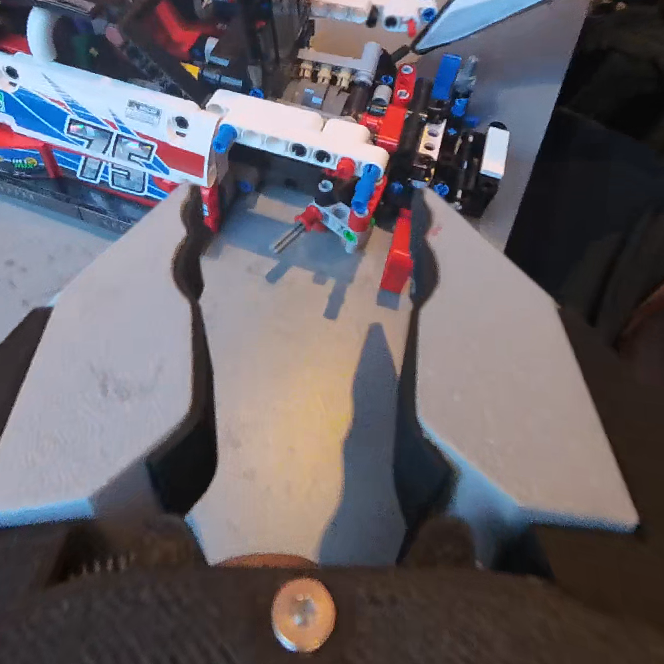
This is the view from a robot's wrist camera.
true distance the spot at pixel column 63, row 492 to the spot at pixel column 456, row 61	23.4 centimetres
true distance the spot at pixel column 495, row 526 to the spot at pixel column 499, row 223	17.0 centimetres
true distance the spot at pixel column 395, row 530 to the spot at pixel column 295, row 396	4.8 centimetres
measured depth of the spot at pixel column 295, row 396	18.0 centimetres
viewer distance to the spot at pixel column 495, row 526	7.0 centimetres
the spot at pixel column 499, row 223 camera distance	21.8 centimetres
